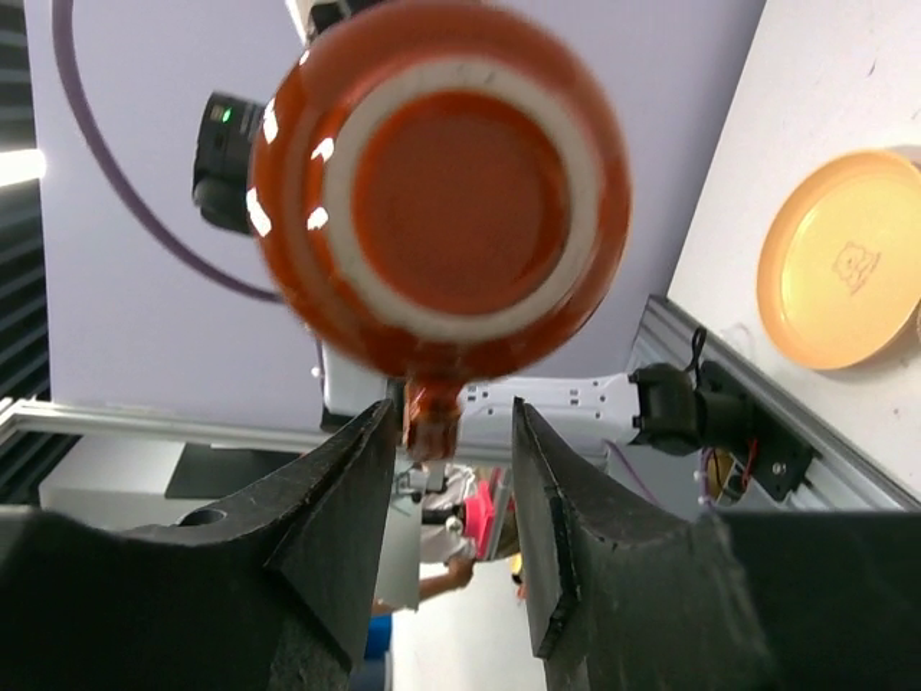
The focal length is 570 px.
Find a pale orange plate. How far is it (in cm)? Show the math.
Position in the image: (839, 269)
Edges: (838, 159), (838, 367)
Apparent size = 367 - 159 = 208 px
Real size: about 19.6 cm
Distance = focal length * real size / apparent size = 570 * 19.6 / 208 = 53.7 cm
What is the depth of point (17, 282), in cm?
274.9
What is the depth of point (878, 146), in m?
0.510
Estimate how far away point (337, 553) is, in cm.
8.9
